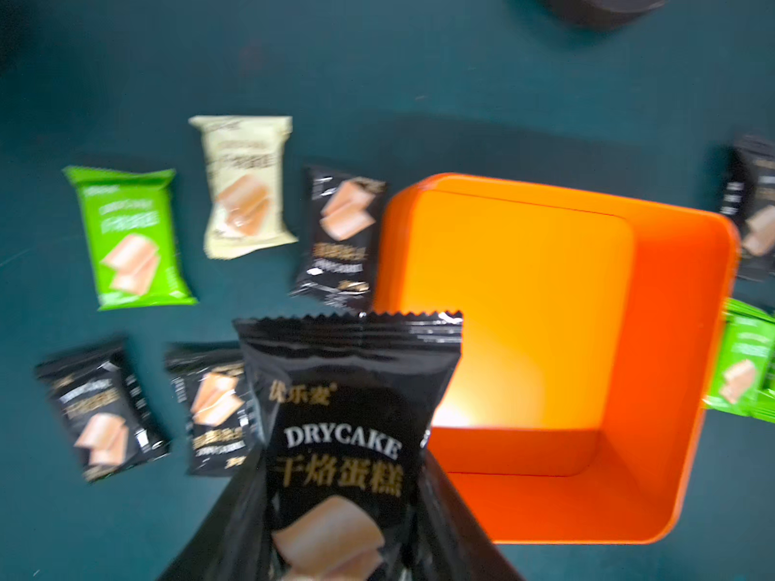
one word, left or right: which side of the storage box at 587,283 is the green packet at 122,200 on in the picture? Left
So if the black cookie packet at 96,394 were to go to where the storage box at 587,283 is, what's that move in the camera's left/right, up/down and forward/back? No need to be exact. 0.31 m right, then 0.06 m up, then 0.03 m forward
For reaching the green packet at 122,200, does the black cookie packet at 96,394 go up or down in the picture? Up
